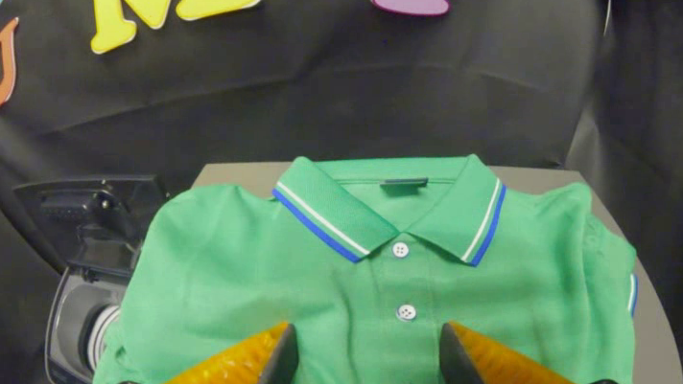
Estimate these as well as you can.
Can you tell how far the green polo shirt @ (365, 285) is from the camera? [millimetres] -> 149 millimetres
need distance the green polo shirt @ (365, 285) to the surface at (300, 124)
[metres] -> 0.539 metres
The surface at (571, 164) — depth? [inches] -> 20.0 inches
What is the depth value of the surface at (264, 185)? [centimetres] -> 25.1 centimetres
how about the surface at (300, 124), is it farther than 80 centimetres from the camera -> no
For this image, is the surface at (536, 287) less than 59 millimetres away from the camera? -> no
